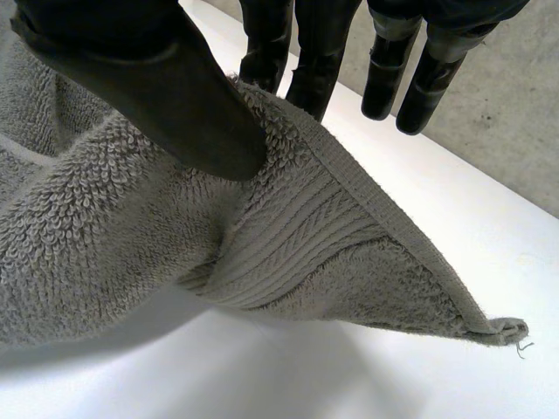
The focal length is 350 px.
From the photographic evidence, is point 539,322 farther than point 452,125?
No

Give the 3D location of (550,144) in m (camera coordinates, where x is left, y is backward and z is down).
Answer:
(-0.418, -0.519, -0.095)

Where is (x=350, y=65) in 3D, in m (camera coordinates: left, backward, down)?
(-0.150, -0.693, -0.286)

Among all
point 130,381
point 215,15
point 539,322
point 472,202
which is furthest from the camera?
point 215,15

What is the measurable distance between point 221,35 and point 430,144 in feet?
1.52

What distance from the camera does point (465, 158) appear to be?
1.966ft

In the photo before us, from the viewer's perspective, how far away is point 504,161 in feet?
1.85

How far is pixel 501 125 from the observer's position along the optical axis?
55.3 centimetres

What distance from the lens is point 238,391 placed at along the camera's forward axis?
256mm

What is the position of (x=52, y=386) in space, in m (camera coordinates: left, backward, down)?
(0.156, -0.237, 0.125)

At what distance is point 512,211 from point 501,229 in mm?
61

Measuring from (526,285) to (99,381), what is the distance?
463mm

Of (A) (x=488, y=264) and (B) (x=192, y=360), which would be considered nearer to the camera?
(B) (x=192, y=360)

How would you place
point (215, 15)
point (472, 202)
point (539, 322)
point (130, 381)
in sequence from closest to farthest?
point (130, 381) < point (539, 322) < point (472, 202) < point (215, 15)

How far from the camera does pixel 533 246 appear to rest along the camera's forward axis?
46.7cm

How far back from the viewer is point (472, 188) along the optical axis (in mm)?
531

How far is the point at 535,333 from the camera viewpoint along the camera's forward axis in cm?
36.7

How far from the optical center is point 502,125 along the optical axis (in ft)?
1.81

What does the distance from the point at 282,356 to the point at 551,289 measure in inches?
14.21

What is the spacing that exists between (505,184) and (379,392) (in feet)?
1.50

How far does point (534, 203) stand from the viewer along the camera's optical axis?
552 millimetres

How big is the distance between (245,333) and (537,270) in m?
0.39
